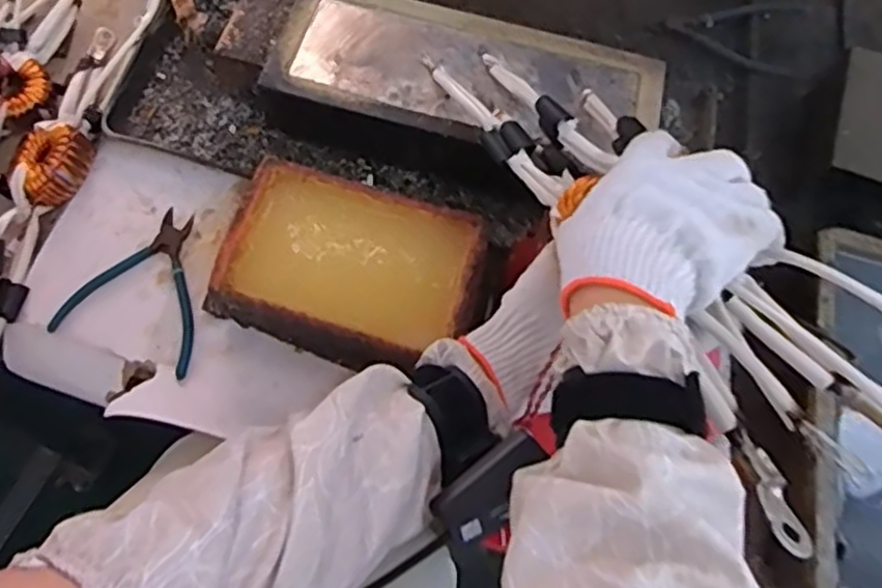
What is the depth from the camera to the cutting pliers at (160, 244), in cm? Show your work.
Edge pixels: (174, 224), (175, 377)
Real size across the view ≈ 13.2 cm
Size in pixels = √((175 − 174)² + (377 − 224)²) = 153 px
Focal length ≈ 710 px
Depth = focal length × real size ÷ size in pixels = 710 × 13.2 ÷ 153 = 61.3 cm
